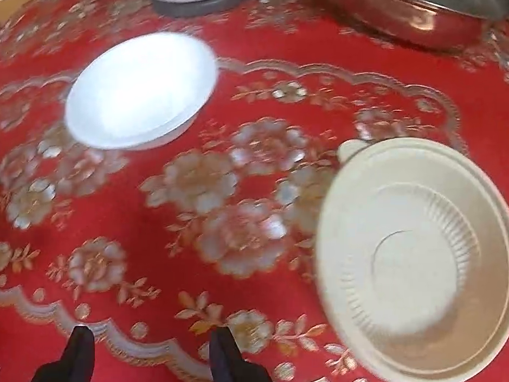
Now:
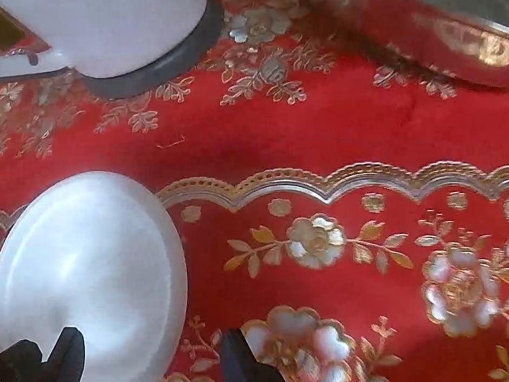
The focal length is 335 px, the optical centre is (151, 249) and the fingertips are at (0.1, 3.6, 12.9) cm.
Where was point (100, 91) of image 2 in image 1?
[164, 12]
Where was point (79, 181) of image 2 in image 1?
[157, 35]
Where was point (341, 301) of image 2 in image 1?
[302, 120]
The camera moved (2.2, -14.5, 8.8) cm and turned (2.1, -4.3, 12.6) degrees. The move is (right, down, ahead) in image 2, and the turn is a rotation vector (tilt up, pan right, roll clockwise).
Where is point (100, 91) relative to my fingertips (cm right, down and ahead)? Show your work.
Match in image 1: (164, 12)
Lens distortion: too large to triangulate
Depth by eye ≈ 25.3 cm
Right of the camera ≈ -4.3 cm
Down from the camera ≈ -13.0 cm
From the fingertips = (right, down, depth) − fingertips = (-4.3, -13.0, 25.3) − (0.1, 3.6, 12.9) = (-4.4, -16.6, 12.4) cm
Would the fingertips close on that exact spot? no
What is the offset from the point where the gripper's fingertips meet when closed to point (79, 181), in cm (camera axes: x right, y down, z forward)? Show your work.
Match in image 1: (157, 35)
Lens distortion: too large to triangulate
Depth by eye ≈ 17.6 cm
Right of the camera ≈ -3.9 cm
Down from the camera ≈ -3.7 cm
From the fingertips = (right, down, depth) − fingertips = (-3.9, -3.7, 17.6) − (0.1, 3.6, 12.9) = (-4.0, -7.3, 4.7) cm
Would the fingertips close on that exact spot? no
